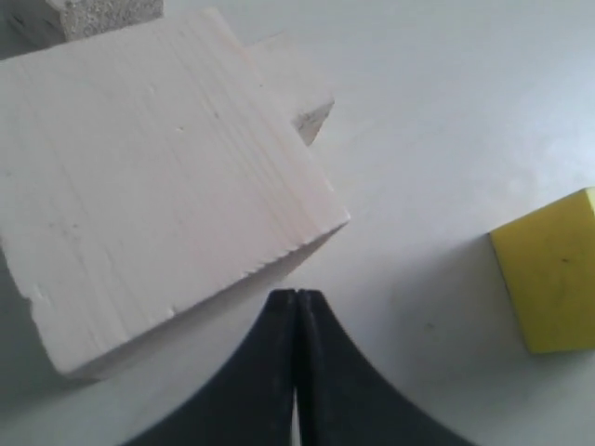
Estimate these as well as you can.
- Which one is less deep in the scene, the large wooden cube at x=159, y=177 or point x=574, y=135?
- The large wooden cube at x=159, y=177.
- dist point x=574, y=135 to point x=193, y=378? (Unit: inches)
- 9.7 in.
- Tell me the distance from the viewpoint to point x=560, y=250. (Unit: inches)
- 7.6 in.
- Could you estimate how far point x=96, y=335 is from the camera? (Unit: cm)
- 10.0 cm.
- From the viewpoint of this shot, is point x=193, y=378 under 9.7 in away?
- Yes.
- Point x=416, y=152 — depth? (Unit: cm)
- 23.8 cm.
